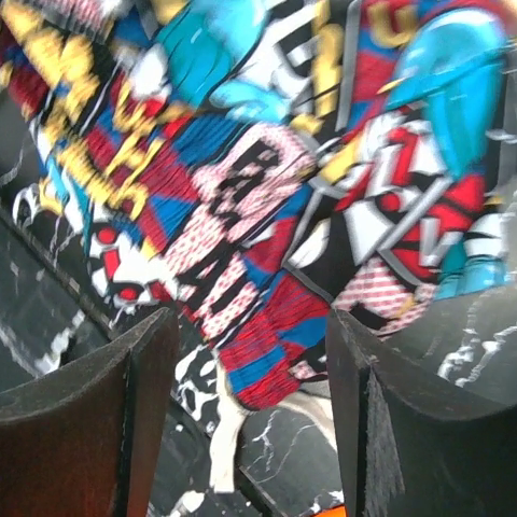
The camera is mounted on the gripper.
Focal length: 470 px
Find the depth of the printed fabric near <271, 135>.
Looks like 26.9cm.
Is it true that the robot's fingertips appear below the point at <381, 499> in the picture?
No.
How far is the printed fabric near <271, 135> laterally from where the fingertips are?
Something like 0.8cm to the right.
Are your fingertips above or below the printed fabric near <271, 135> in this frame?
The fingertips appear below the printed fabric near <271, 135> in the frame.
